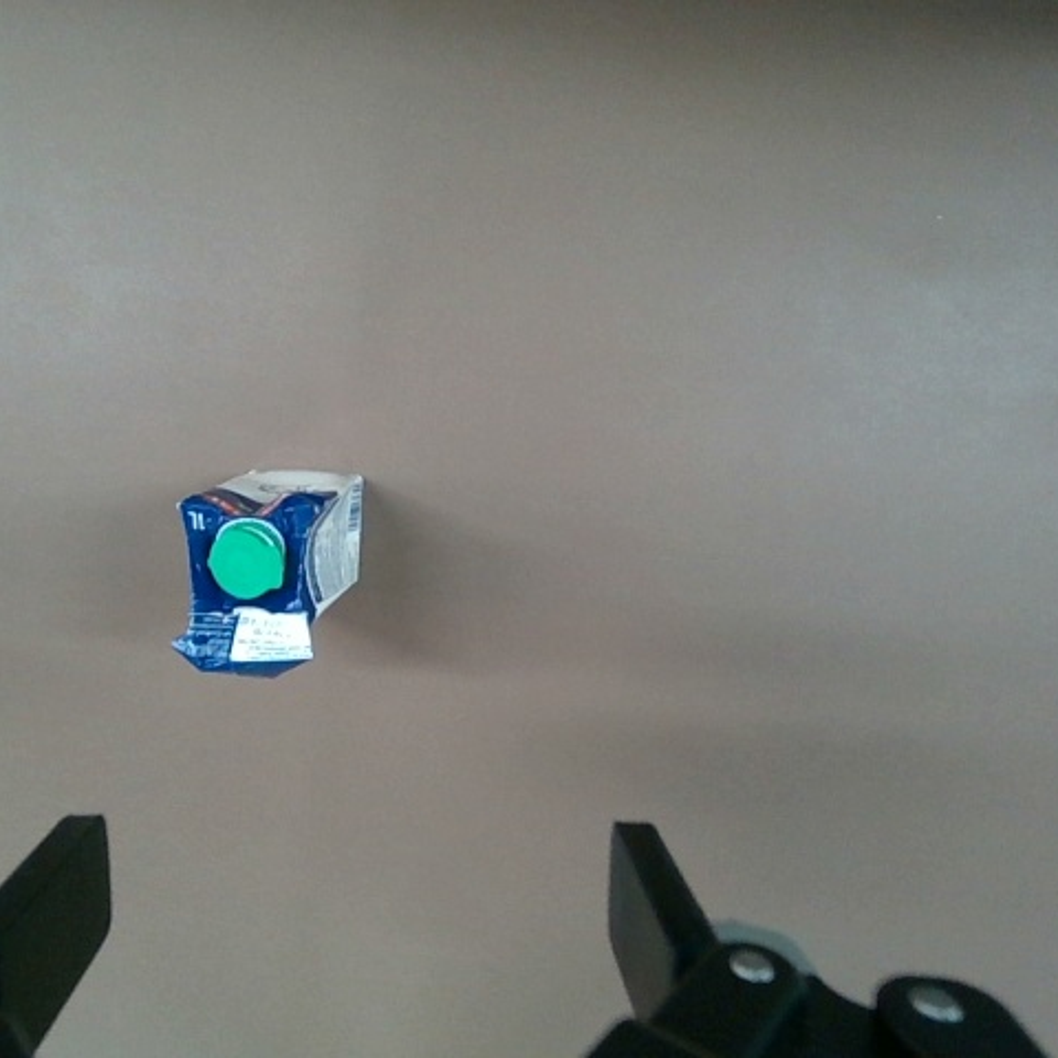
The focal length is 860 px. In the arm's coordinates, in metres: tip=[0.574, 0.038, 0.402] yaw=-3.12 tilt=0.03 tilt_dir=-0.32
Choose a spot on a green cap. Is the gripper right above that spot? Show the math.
Green cap: at (250, 549)
Where the gripper would land: (417, 557)
Gap right in the image ≈ -0.065 m
Gap up in the image ≈ 0.032 m
Image right, in the arm's axes = (cos(yaw), sin(yaw)) = (cos(-3.12), sin(-3.12)) = (-1.000, -0.022)
Image up, in the arm's axes = (-sin(yaw), cos(yaw)) = (0.022, -1.000)
Move = gap right × image right + gap up × image up = -0.065 × (-1.000, -0.022) + 0.032 × (0.022, -1.000) = (0.066, -0.031) m
New position = tip + move = (0.574, 0.038) + (0.066, -0.031) = (0.640, 0.007) m
Length of the move = √(0.066² + (-0.031)²) = 0.073 m
Lined up (within 0.02 m)? 0.073 ≥ 0.02, so no
